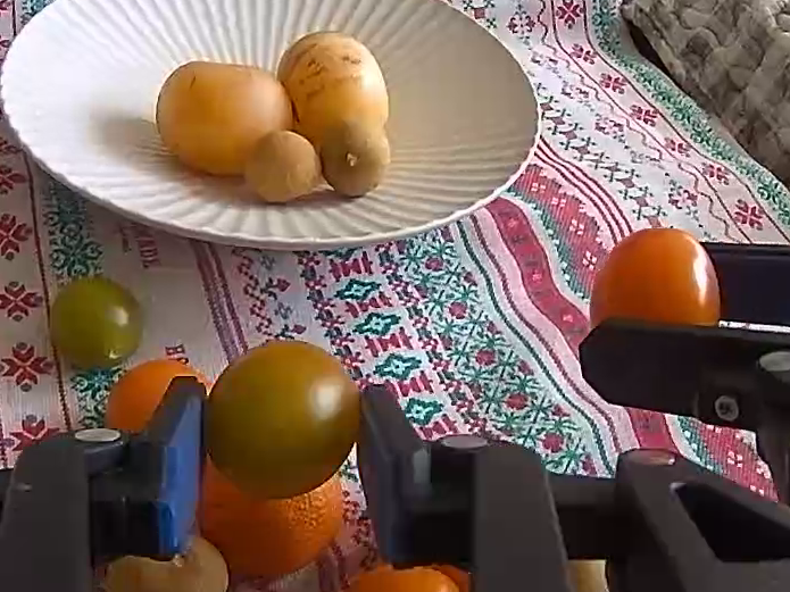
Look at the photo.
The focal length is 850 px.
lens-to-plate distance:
34.1 cm
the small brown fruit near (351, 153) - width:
2.5 cm
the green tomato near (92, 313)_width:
2.9 cm
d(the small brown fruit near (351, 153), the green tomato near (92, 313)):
10.5 cm
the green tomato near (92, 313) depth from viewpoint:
25.1 cm
